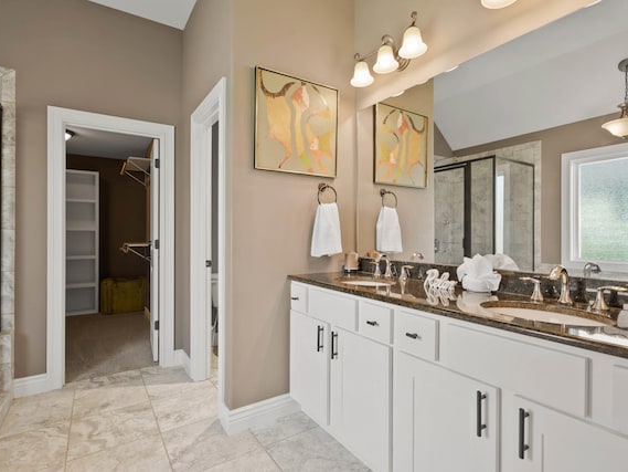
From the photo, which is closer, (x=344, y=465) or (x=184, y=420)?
(x=344, y=465)

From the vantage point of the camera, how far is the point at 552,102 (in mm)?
1507

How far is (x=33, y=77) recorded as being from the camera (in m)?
2.47

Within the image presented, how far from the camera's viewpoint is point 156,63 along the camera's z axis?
2.96 m

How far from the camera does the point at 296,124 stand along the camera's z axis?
7.14 ft

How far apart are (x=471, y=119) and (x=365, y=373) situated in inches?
54.3

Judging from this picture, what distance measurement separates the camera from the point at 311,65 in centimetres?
227

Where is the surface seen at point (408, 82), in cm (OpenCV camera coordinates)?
(56, -90, 207)

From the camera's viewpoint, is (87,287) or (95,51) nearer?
(95,51)

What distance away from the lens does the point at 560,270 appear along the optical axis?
139cm

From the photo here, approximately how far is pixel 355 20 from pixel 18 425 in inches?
132

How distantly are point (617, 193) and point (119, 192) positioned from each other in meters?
5.80

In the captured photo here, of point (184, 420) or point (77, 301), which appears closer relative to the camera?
point (184, 420)

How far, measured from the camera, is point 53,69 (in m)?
2.53

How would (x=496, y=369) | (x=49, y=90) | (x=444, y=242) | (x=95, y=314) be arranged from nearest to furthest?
(x=496, y=369) < (x=444, y=242) < (x=49, y=90) < (x=95, y=314)

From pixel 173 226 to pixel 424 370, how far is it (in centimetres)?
241

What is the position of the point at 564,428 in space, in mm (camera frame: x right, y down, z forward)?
(664, 509, 938)

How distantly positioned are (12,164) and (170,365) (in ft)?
6.21

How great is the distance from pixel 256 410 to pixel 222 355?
383 millimetres

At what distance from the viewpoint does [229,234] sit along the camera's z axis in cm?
200

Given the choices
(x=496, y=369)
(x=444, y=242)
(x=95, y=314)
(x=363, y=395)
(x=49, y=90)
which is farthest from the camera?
(x=95, y=314)

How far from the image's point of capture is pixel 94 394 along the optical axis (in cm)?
245

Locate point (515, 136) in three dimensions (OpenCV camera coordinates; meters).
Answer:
(0.93, -0.46, 1.63)
